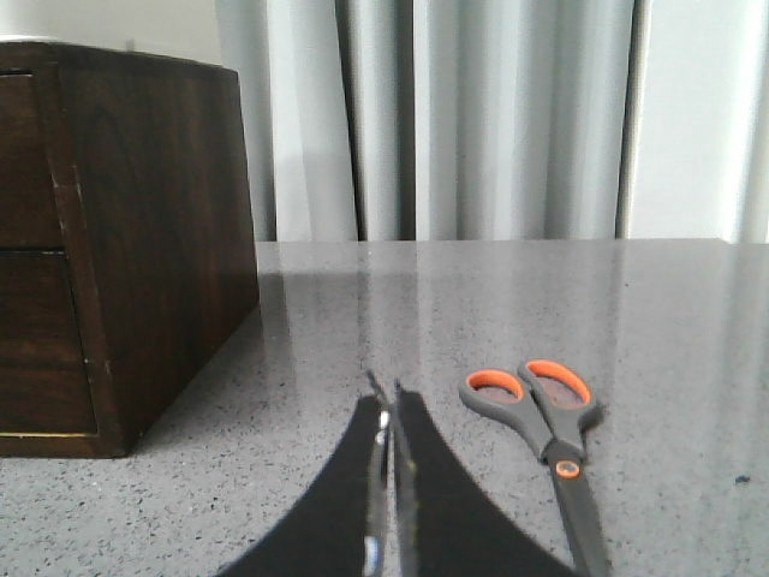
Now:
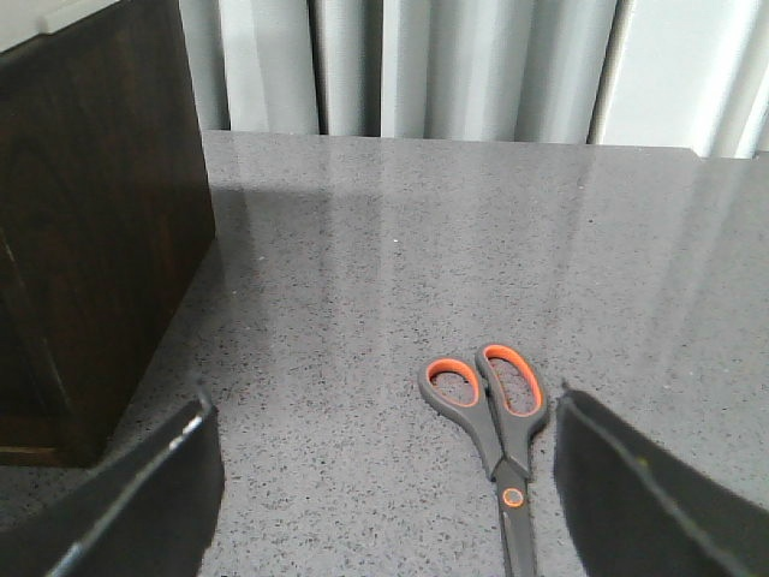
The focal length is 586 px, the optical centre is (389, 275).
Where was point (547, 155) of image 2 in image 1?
[578, 246]
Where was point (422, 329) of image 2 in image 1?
[461, 358]
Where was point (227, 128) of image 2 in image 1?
[274, 240]
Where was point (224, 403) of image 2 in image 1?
[259, 411]
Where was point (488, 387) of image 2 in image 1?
[532, 390]
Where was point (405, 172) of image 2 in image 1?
[439, 260]
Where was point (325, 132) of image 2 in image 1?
[363, 239]
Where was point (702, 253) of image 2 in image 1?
[746, 302]
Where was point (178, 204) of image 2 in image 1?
[227, 250]
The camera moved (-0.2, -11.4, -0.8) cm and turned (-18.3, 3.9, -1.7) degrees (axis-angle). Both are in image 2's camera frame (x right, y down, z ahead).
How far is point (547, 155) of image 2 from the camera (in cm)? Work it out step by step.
Match in image 1: (578, 246)
Lens distortion: small
With the camera's turn undone = (578, 246) rotated by (18.3, -3.9, 1.7) degrees = (549, 57)
Parallax in y = 57 - 155 = -98 px
Pixels from centre = 57 - 275 = -218 px
Depth = (focal length * move down - pixels from centre * move ahead) / parallax = (586 * (-11.4) - (-218) * (-0.8)) / (-98) = (-6680.4 - 174.4) / (-98) = -6854.8 / (-98) = 69.9 cm
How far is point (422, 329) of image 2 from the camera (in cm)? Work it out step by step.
Match in image 1: (461, 358)
Lens distortion: small
With the camera's turn undone = (461, 358) rotated by (18.3, -3.9, 1.7) degrees = (421, 171)
Parallax in y = 171 - 329 = -158 px
Pixels from centre = 171 - 275 = -104 px
Depth = (focal length * move down - pixels from centre * move ahead) / parallax = (586 * (-11.4) - (-104) * (-0.8)) / (-158) = (-6680.4 - 83.2) / (-158) = -6763.6 / (-158) = 42.8 cm
